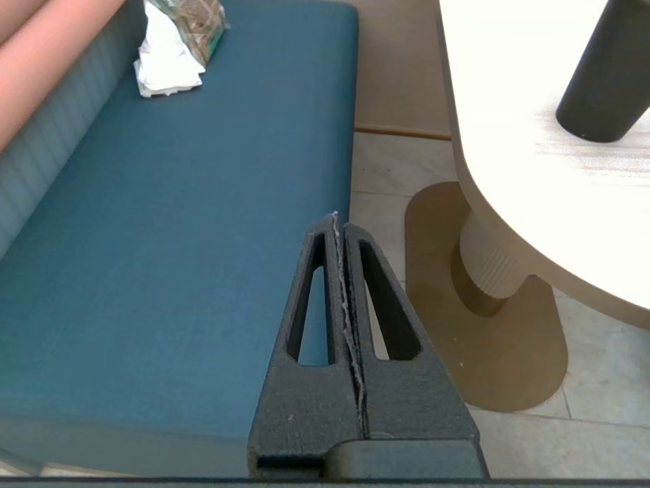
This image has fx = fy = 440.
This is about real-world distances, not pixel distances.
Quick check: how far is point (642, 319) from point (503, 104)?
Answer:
The estimated distance from point (503, 104) to point (642, 319) is 230 mm.
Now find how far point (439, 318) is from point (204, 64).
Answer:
The distance separating point (204, 64) and point (439, 318) is roughly 841 mm.
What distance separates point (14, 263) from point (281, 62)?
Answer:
The direct distance between point (14, 263) and point (281, 62) works out to 694 mm.
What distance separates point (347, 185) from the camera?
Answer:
Point (347, 185) sits 798 mm from the camera.
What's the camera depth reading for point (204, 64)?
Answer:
From where the picture was taken, point (204, 64) is about 962 mm away.
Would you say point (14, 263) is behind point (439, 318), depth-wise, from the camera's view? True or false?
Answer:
false
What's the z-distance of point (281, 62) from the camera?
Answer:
The camera's distance to point (281, 62) comes out to 1010 mm.
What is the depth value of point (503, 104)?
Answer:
Seen from the camera, point (503, 104) lies at a depth of 436 mm.
